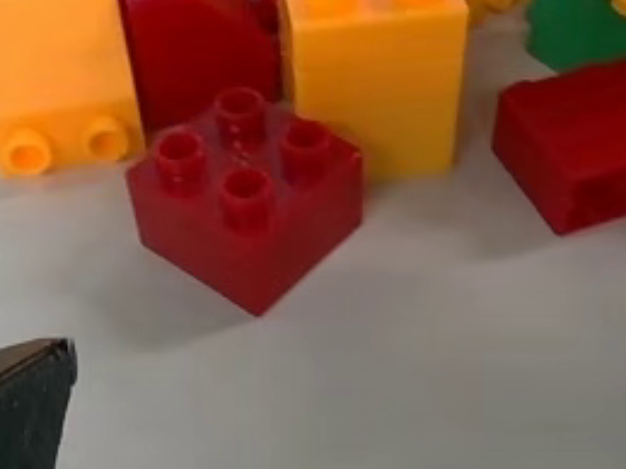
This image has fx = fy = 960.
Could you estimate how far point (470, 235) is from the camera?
7.4 inches or so.
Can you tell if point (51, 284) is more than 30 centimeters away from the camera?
No.
